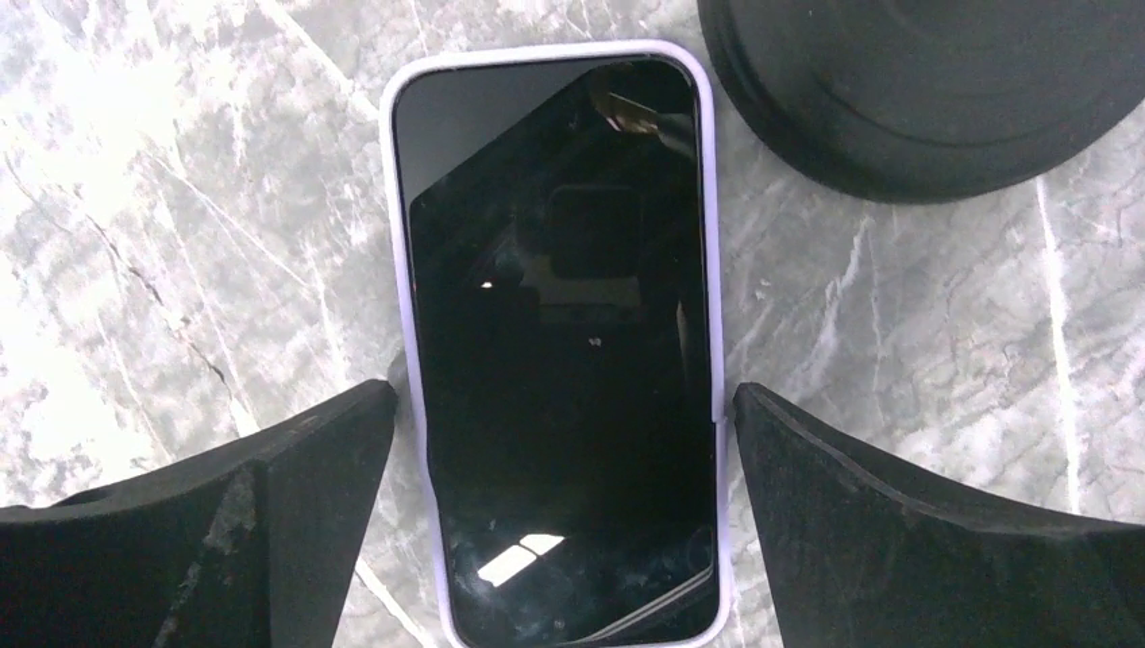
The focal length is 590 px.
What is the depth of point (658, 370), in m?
0.149
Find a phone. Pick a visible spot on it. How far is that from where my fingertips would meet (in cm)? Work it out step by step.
Where the fingertips would meet: pixel (560, 395), depth ≈ 14.9 cm
Phone: pixel (559, 351), depth ≈ 14.8 cm
Forward = object depth - fingertip depth = 14.8 - 14.9 = -0.1 cm
Right of the fingertips ≈ 0.0 cm
Down from the fingertips ≈ -1.1 cm
Distance = √(forward² + right² + down²) = √((-0.1)² + 0.0² + (-1.1)²) = 1.1 cm
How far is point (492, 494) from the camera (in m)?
0.154
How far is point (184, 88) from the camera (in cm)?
14.3
